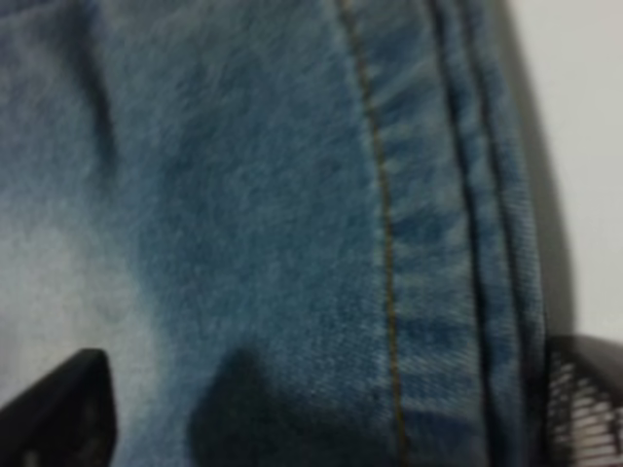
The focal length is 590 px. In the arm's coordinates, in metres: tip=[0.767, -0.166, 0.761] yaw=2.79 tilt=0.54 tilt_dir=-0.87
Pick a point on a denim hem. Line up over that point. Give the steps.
Denim hem: at (438, 224)
Where the gripper would land: (325, 381)
Error right in the image ≈ 0.020 m
Error up in the image ≈ 0.032 m
Image right, in the arm's axes = (cos(yaw), sin(yaw)) = (cos(2.79), sin(2.79)) = (-0.939, 0.344)
Image up, in the arm's axes = (-sin(yaw), cos(yaw)) = (-0.344, -0.939)
Move = error right × image right + error up × image up = 0.020 × (-0.939, 0.344) + 0.032 × (-0.344, -0.939) = (-0.030, -0.023) m
Target = tip + move = (0.767, -0.166) + (-0.030, -0.023) = (0.737, -0.189) m
Distance to move = √((-0.030)² + (-0.023)²) = 0.038 m
Lined up before moving (within 0.02 m)? 0.038 ≥ 0.02, so no
